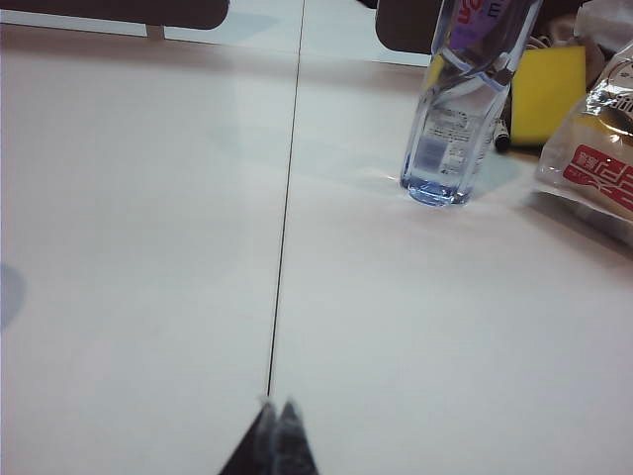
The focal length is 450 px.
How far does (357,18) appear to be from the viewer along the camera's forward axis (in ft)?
2.806

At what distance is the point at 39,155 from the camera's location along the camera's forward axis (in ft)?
1.230

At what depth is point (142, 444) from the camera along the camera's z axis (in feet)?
0.664

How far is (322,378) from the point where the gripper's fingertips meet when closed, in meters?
0.148

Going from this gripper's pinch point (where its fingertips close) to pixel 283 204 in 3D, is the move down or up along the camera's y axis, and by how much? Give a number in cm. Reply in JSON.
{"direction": "up", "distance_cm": 6.3}

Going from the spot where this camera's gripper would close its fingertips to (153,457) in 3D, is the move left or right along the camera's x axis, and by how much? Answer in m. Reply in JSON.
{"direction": "left", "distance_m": 0.065}

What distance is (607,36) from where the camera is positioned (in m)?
0.464

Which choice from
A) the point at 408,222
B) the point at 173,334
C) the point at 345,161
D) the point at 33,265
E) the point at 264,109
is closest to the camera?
the point at 173,334

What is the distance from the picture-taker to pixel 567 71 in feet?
1.501

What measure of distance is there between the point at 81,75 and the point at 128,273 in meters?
0.341

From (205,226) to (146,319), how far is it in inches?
3.55

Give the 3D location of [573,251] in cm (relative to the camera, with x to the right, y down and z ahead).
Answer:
(19.5, 1.2, 35.1)

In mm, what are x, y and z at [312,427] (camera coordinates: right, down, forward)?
(-5, 92, 218)

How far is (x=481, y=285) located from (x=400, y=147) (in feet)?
0.636

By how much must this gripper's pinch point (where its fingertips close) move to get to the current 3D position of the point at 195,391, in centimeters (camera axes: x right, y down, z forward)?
(-5.4, 4.0, 13.0)

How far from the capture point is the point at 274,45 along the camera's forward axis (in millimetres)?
675

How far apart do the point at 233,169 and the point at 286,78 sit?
0.768 feet

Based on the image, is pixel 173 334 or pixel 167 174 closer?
pixel 173 334

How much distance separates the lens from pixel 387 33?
62.8 centimetres

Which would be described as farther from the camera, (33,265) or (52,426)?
(33,265)

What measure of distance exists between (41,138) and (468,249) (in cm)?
37.5

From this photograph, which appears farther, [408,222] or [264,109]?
[264,109]

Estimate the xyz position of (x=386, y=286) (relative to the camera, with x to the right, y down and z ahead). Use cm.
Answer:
(4.3, 3.3, 29.8)

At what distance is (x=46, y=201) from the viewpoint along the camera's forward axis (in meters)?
0.331

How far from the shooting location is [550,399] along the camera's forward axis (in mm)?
244

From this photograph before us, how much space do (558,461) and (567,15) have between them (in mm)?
587

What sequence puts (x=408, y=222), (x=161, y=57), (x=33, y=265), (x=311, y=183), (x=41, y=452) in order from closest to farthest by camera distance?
(x=41, y=452) → (x=33, y=265) → (x=408, y=222) → (x=311, y=183) → (x=161, y=57)
